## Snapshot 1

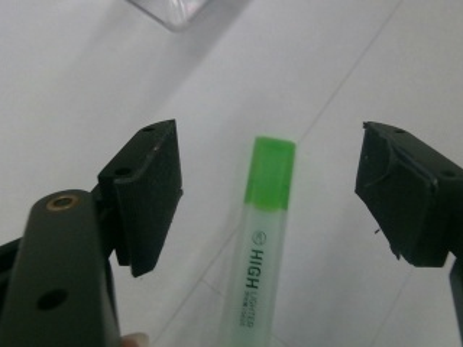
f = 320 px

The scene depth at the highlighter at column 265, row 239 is 163 millimeters.
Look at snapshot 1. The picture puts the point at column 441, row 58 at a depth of 204 millimeters.
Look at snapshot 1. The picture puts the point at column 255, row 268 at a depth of 159 millimeters.
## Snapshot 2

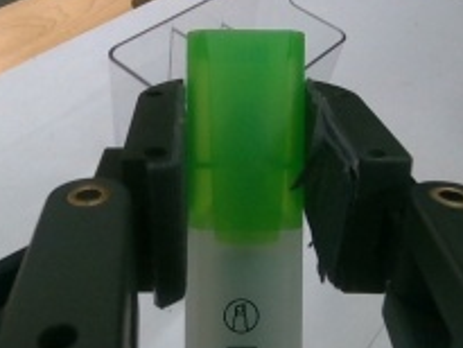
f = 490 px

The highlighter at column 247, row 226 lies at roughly 91 millimeters from the camera.
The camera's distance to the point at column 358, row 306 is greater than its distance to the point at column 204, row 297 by 180 millimeters.
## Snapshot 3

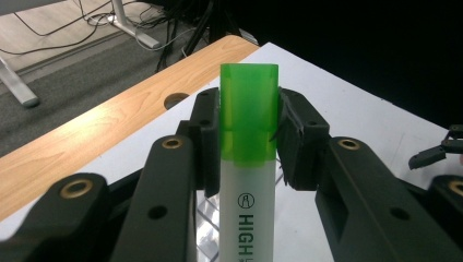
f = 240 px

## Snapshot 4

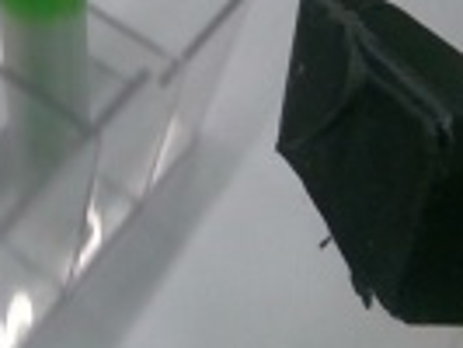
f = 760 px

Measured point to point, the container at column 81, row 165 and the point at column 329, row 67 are 93 millimeters apart.
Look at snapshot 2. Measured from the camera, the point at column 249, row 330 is 91 millimeters away.
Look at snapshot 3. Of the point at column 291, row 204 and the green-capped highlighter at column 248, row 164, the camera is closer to the green-capped highlighter at column 248, row 164.
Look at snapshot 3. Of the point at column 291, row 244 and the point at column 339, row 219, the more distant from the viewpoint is the point at column 291, row 244.
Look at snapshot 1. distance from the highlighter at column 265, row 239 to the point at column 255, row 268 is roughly 15 millimeters
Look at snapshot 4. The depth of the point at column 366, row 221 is 103 millimeters.
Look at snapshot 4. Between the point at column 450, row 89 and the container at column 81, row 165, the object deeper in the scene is the container at column 81, row 165.
